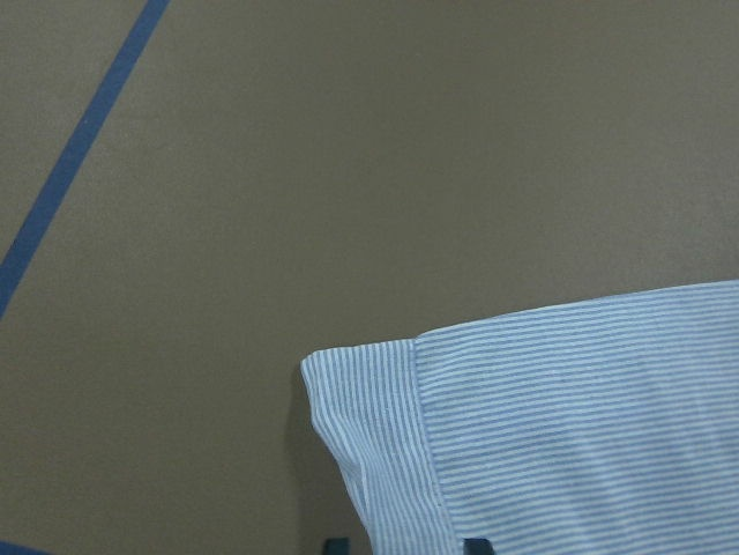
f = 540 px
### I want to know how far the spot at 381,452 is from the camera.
approx. 186mm

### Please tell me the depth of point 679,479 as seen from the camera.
approx. 194mm

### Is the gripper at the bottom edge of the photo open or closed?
It looks open, with a gap between its two dark tips.

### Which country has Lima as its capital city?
Lima is the capital of Peru.

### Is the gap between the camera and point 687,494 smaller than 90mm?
no

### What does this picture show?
A light blue and white striped piece of fabric lies on a plain brownish surface marked with blue lines, with two dark gripper tips just visible at the bottom edge.

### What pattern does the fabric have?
It has thin light blue and white stripes.

